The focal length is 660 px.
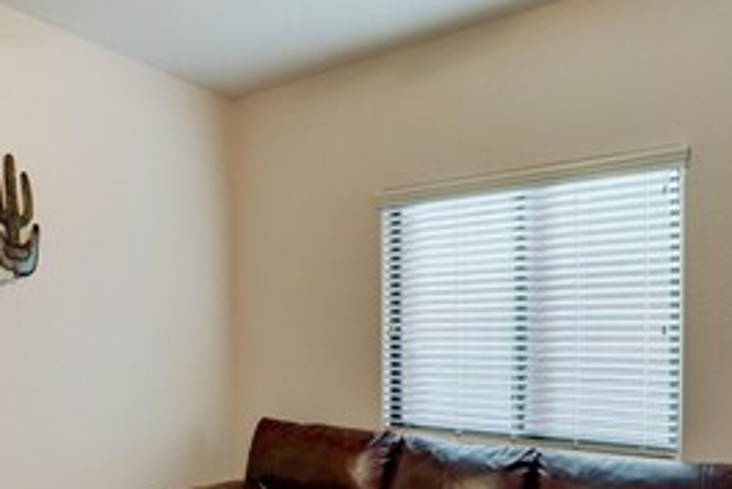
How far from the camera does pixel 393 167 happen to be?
3.51m

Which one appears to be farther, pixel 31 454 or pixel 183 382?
pixel 183 382

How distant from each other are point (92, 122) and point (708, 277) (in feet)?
8.56

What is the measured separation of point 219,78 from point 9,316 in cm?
180

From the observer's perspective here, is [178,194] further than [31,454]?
Yes

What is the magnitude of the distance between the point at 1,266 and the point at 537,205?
2.31m

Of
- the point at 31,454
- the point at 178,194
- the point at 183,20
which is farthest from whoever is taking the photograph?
the point at 178,194

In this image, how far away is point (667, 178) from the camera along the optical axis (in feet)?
9.87

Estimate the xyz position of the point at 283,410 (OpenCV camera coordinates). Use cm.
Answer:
(-49, 94, 364)

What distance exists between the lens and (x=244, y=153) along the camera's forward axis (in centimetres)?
393

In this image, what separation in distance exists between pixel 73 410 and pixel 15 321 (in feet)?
1.68

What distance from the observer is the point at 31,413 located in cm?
252

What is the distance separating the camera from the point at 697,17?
119 inches

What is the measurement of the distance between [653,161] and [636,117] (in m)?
0.20

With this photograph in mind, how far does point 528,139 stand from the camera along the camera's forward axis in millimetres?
3228

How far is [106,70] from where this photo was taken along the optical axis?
312 centimetres

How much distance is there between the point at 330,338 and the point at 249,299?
570 millimetres

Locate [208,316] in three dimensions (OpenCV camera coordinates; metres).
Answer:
(-0.92, 0.41, 3.65)

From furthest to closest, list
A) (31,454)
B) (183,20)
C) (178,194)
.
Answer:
(178,194), (183,20), (31,454)

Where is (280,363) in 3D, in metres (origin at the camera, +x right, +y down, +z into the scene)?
(-0.51, 0.68, 3.68)

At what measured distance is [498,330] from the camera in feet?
10.6

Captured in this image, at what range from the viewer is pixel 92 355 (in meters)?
2.86

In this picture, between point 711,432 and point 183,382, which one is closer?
point 711,432
